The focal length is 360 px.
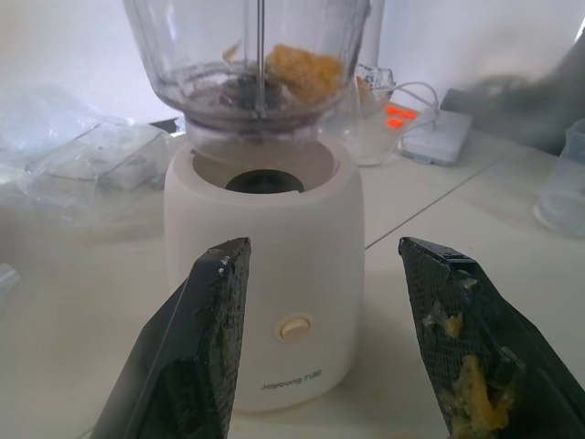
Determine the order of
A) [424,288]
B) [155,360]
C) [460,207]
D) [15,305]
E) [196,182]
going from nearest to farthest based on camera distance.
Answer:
1. [155,360]
2. [424,288]
3. [196,182]
4. [15,305]
5. [460,207]

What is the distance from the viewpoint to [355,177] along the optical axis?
0.623ft

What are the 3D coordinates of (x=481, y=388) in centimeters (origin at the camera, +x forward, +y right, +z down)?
(6.4, 3.4, 3.0)

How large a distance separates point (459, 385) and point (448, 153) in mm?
499

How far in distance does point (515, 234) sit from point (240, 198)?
1.142 ft

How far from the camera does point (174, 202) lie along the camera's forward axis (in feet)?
0.616

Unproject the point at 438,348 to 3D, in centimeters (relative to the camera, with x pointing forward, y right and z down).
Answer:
(7.8, 3.2, 2.8)

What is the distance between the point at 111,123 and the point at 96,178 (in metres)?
0.103

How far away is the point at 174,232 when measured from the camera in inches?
7.75

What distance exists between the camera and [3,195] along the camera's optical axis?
1.221 feet

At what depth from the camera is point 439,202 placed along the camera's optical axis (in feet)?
1.442

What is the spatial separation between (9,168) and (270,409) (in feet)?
1.236

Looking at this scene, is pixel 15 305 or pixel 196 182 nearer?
pixel 196 182

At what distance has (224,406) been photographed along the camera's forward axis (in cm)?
7.0

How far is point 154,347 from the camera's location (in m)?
0.061

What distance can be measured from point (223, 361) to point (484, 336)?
4.8 cm

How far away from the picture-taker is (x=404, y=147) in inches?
21.15

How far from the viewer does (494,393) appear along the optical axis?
0.062 meters

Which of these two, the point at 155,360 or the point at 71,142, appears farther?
the point at 71,142

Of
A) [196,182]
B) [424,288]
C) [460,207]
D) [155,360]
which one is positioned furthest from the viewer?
[460,207]

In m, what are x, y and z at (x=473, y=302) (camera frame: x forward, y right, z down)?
(0.067, 0.034, 0.015)

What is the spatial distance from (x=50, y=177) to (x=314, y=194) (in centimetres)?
35.8

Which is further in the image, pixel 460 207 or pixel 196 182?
pixel 460 207
